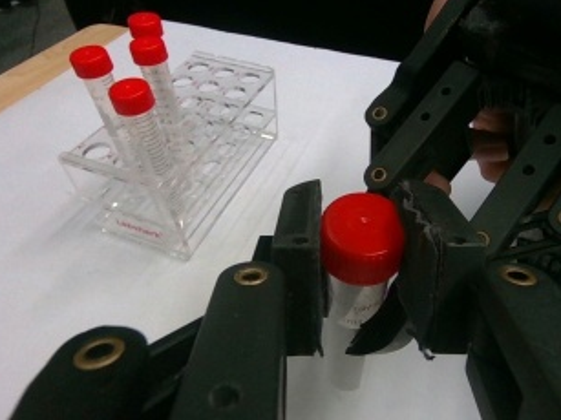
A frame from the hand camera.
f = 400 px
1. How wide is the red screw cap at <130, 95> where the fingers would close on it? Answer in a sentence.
The physical width of the red screw cap at <130, 95> comes out to 2.0 centimetres.
